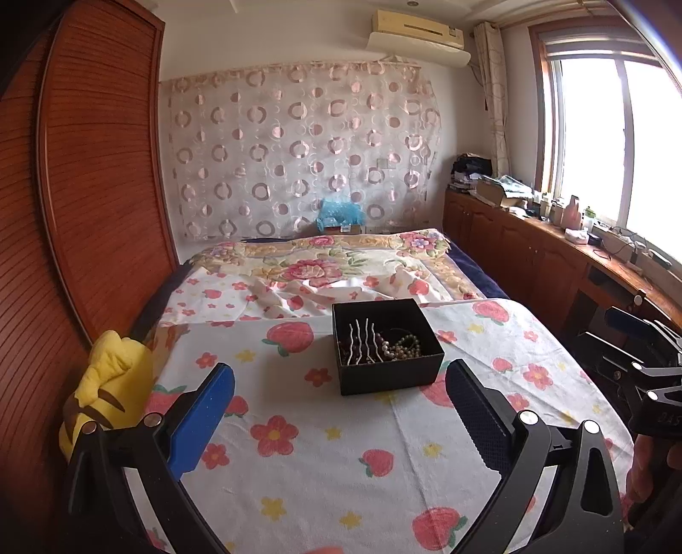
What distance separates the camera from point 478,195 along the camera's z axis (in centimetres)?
173.9

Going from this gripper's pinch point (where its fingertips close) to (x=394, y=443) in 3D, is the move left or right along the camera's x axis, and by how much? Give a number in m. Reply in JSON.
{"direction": "right", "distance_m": 0.059}

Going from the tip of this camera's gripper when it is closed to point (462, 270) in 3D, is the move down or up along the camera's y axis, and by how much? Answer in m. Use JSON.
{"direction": "up", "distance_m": 0.131}

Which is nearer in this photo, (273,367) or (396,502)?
(396,502)

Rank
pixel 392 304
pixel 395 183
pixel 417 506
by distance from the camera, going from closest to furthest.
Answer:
pixel 417 506 < pixel 392 304 < pixel 395 183

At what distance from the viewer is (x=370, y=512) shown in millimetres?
179

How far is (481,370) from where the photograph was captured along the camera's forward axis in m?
0.330

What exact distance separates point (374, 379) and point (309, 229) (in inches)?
78.07

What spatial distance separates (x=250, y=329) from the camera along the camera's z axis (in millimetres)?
423

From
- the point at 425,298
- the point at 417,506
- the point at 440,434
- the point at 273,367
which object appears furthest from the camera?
the point at 425,298

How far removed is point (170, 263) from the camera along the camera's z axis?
3.685 feet

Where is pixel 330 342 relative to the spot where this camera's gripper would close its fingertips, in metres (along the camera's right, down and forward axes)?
(-0.016, 0.046, 0.266)

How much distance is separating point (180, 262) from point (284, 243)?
1294mm

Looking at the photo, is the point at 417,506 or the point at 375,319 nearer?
the point at 417,506

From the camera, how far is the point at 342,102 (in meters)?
1.661

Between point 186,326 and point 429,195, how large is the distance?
221.3 centimetres

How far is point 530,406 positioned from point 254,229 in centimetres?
216.5

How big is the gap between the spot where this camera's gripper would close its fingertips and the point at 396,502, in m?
0.186

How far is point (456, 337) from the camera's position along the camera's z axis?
1.297 feet

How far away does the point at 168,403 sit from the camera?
274 millimetres

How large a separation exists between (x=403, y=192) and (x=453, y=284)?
127.8cm

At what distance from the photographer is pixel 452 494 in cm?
18.4

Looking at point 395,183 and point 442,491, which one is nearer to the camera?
point 442,491

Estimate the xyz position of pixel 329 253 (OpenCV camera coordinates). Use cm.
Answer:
(-5.7, -19.1, 135.9)

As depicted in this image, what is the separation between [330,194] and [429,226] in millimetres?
955

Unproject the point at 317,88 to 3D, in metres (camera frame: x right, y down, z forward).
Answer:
(-0.180, -1.552, 1.571)

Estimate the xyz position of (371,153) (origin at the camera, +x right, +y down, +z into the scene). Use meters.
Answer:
(0.248, -1.104, 1.904)
